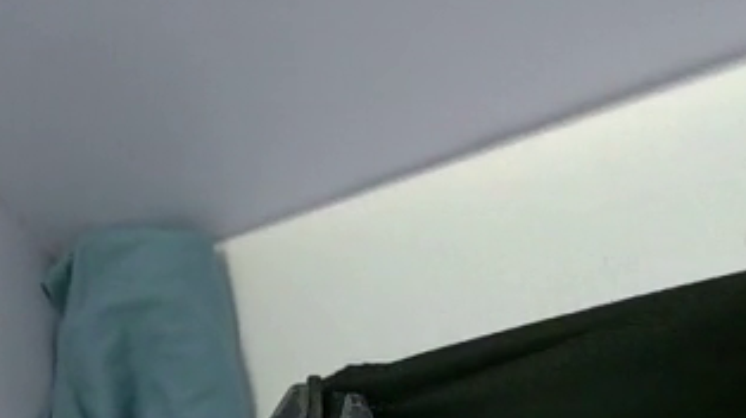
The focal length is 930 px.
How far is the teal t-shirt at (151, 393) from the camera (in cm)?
70.9
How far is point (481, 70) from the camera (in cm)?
65.6
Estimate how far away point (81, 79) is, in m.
0.62
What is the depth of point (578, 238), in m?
0.66
